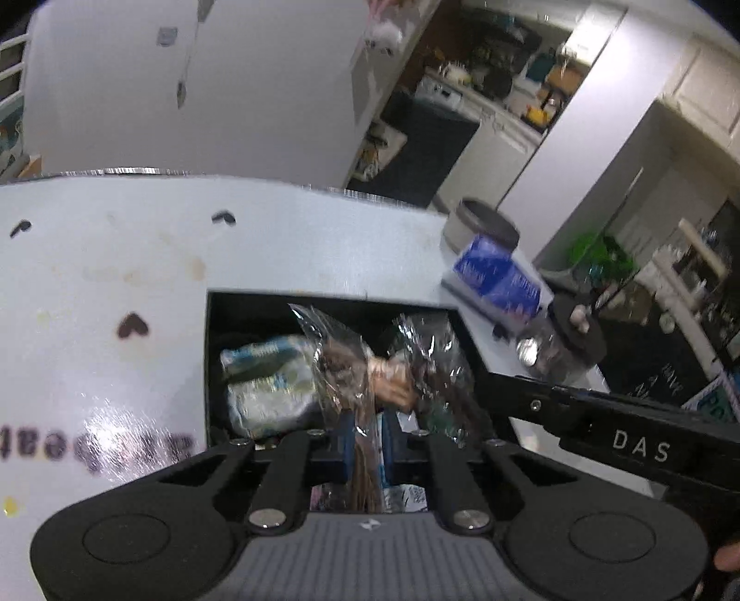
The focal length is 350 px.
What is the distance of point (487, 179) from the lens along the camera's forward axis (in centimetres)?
189.0

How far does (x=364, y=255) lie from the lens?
400mm

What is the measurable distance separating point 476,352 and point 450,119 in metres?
1.11

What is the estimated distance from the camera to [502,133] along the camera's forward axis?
172.9 centimetres

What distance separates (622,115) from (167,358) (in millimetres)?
1869

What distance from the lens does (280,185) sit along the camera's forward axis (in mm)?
429

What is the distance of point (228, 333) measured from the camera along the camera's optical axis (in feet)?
0.75

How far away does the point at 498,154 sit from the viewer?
5.843ft

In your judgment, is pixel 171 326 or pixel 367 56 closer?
pixel 171 326

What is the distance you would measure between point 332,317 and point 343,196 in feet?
0.95

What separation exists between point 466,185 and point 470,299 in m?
1.99

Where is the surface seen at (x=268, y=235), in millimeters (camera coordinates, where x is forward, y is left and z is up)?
(359, 111, 113)

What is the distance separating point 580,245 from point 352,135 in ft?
4.15

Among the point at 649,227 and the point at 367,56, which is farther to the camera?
the point at 649,227

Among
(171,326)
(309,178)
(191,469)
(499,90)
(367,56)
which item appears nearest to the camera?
(191,469)

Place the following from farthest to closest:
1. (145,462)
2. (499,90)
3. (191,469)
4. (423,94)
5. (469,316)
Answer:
(423,94), (499,90), (469,316), (145,462), (191,469)

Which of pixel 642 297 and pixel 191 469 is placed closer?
pixel 191 469

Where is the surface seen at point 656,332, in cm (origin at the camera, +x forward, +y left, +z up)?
(108.9, -121.7, 2.5)

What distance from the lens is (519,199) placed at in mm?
1677

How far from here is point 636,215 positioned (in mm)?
1452

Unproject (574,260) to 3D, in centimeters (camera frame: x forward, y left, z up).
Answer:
(151.0, -104.8, 39.9)

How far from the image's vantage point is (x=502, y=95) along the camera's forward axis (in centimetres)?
214.9

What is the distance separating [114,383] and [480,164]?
2273 mm
